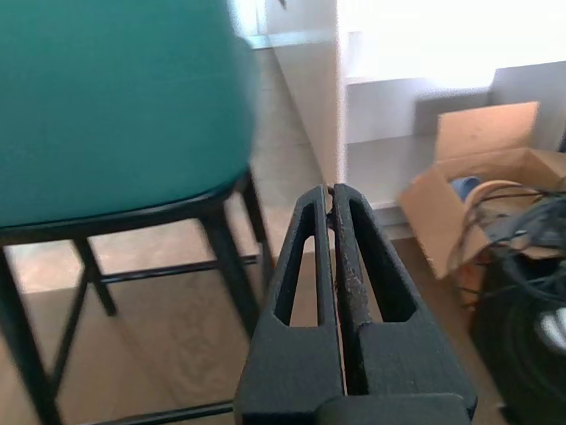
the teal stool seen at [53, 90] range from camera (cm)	31
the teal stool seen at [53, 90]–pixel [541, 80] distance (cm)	115
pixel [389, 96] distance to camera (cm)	127
